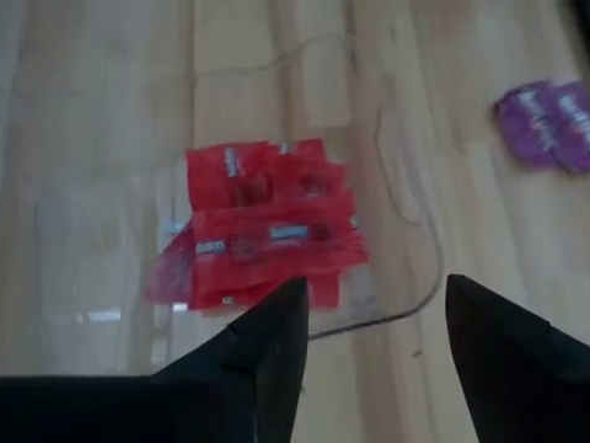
Along the viewing direction, how far away is the surface at (504,198)? Tell me briefly. 13 in from the camera.
How far from the camera would you say the surface at (538,330) is? Tell me briefly. It's roughly 3 in from the lens.
Looking at this photo, what's the depth of the surface at (232,138)? Tell me briefly. I'd estimate 13 in.
I want to know how far the surface at (33,247) is from the camera. Tell me briefly. The surface at (33,247) sits about 12 in away.
Say the depth of the surface at (402,366). Tell me briefly. About 11 in from the camera.
